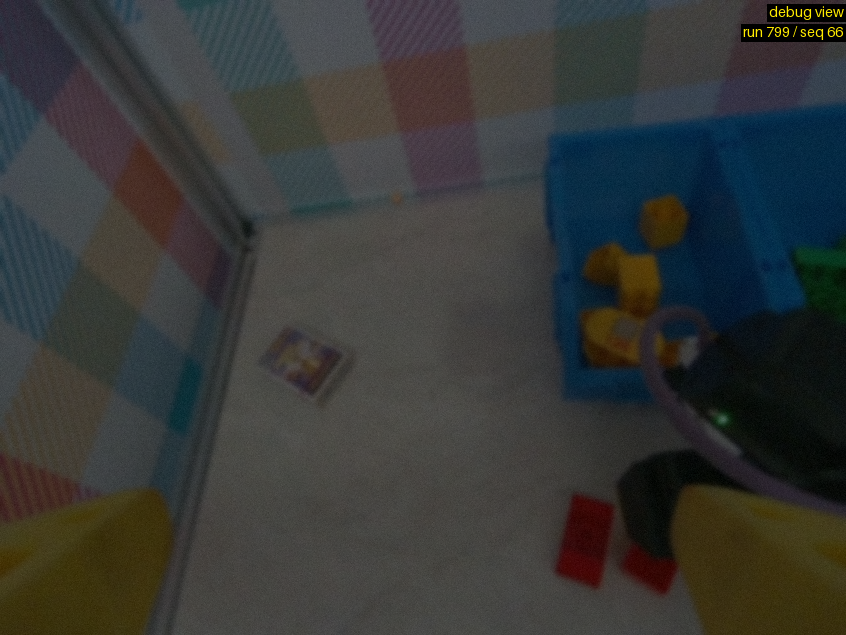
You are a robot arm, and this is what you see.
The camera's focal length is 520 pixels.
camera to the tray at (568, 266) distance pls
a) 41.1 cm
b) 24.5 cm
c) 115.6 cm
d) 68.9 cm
a
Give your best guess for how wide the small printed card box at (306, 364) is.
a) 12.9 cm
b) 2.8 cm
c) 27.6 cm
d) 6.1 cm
d
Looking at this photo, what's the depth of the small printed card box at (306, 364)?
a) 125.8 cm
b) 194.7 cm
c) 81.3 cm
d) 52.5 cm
d
